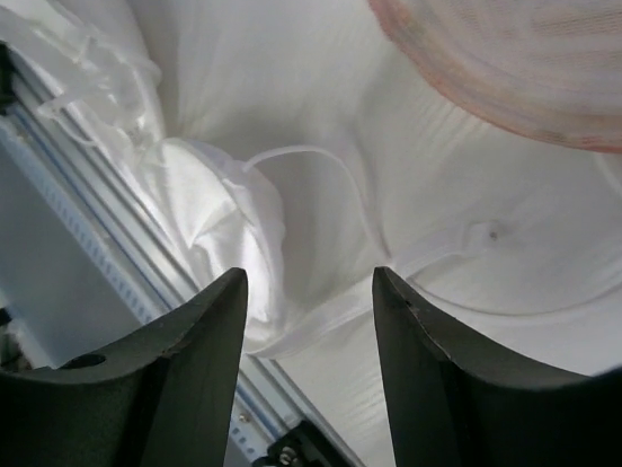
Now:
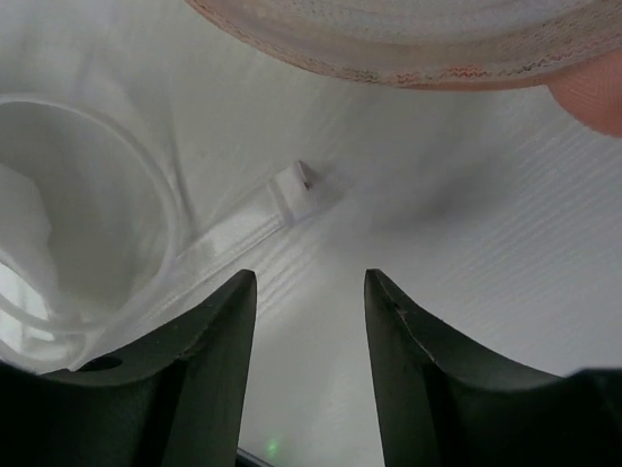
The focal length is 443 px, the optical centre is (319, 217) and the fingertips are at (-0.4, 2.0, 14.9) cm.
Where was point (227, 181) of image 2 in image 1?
[421, 223]
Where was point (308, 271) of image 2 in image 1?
[471, 295]
